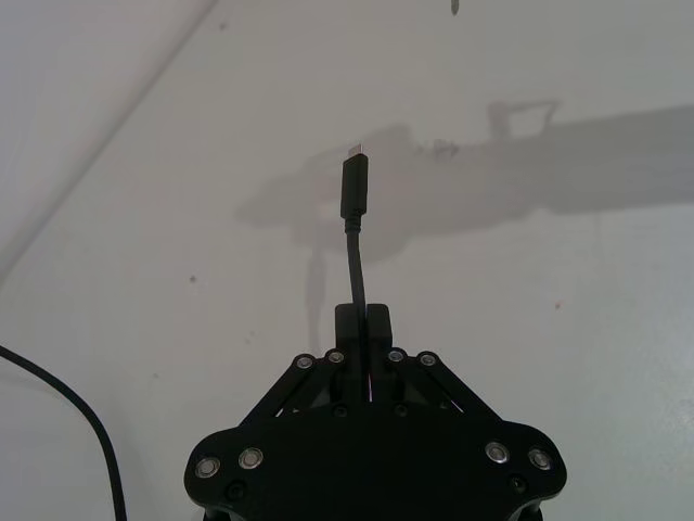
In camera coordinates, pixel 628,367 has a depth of 0.19 meters.
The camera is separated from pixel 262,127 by 0.35 meters.
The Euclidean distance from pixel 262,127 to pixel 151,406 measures 0.23 meters.
